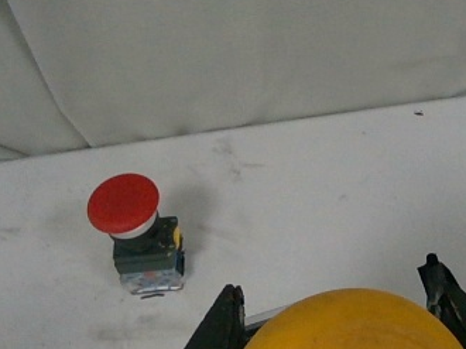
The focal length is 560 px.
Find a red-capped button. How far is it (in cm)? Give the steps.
Pixel: (122, 205)
Opposite edges: (88, 205), (157, 205)
Size in pixels = 157 - 88 = 69 px
Actual size ~ 3.7 cm
Depth = focal length * actual size / size in pixels = 560 * 3.7 / 69 = 30.0 cm
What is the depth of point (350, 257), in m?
0.345
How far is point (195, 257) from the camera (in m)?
0.357
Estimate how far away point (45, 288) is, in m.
0.353
